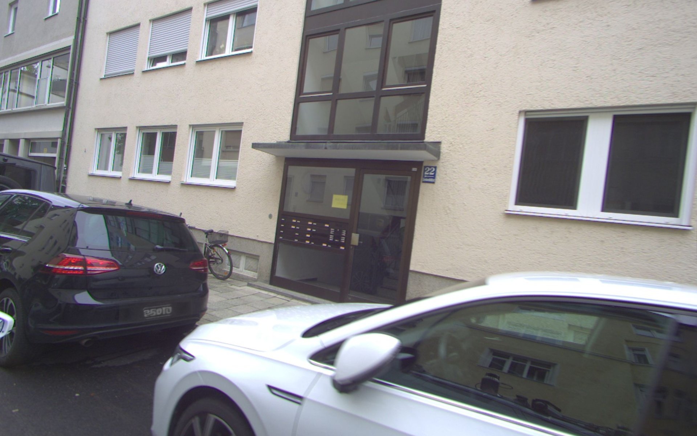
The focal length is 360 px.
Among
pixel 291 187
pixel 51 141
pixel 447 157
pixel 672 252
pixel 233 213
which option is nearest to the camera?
pixel 672 252

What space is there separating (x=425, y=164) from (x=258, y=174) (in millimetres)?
3472

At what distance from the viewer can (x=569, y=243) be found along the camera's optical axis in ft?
14.5

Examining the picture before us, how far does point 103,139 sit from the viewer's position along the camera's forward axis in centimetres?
1088

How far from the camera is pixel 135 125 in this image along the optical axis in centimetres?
955

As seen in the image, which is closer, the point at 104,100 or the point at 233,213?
the point at 233,213

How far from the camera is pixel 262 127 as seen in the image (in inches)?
283

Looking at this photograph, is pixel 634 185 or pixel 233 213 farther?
pixel 233 213

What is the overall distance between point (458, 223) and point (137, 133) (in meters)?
8.79

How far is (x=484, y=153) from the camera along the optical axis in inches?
197

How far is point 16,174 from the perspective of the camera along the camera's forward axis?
6.14 metres

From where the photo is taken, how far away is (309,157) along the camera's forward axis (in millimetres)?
6544

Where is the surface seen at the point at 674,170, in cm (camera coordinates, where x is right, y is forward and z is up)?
(362, 399, 61)

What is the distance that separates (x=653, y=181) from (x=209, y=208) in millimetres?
7579

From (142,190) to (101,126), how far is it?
2.99m

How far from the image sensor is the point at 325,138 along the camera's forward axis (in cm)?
639

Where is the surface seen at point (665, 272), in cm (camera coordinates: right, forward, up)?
(348, 395, -47)

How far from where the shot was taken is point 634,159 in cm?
422

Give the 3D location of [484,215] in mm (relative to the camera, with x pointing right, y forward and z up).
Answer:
(1850, 4947, 164)

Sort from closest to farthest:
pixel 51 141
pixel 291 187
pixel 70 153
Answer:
pixel 291 187
pixel 70 153
pixel 51 141

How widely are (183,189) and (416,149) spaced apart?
5.94 metres

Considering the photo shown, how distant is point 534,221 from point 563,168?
74 cm

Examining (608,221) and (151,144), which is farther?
(151,144)
